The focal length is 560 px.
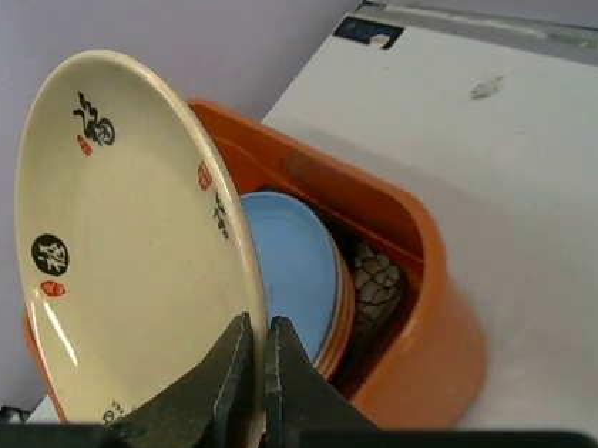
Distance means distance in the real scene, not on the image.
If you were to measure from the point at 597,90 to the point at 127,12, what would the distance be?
484 millimetres

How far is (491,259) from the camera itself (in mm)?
463

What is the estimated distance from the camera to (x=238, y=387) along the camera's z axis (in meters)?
0.092

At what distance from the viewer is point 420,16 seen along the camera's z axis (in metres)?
0.683

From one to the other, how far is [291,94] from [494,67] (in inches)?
10.43

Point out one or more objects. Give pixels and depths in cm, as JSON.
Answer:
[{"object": "dark patterned plate", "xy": [372, 293], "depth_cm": 43.9}]

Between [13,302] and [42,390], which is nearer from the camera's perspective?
[13,302]

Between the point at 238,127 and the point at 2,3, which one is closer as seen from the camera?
the point at 238,127

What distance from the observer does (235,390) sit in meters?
0.094

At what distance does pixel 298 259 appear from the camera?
1.438 feet

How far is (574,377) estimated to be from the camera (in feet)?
1.255

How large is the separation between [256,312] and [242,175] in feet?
1.553

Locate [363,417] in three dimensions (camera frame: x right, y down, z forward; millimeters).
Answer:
(9, 28, 79)

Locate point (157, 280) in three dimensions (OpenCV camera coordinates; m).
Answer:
(-0.048, 0.020, 0.189)

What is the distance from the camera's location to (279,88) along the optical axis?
2.578ft

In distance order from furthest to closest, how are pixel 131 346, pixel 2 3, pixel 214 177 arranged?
1. pixel 2 3
2. pixel 131 346
3. pixel 214 177

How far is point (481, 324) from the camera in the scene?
43.8 cm
